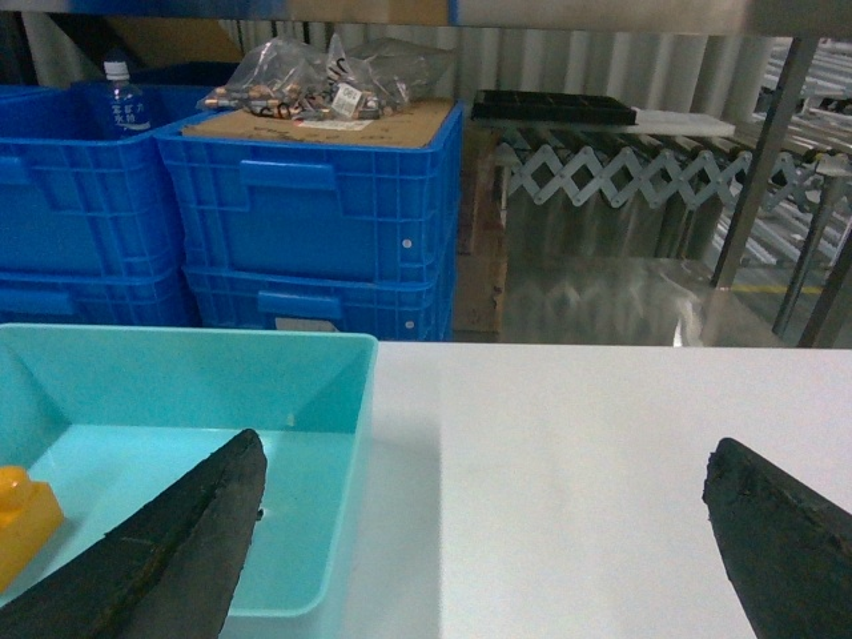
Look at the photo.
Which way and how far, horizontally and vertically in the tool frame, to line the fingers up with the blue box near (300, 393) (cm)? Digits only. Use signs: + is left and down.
(12.4, 19.9)

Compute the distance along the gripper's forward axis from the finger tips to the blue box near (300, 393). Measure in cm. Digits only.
28.5

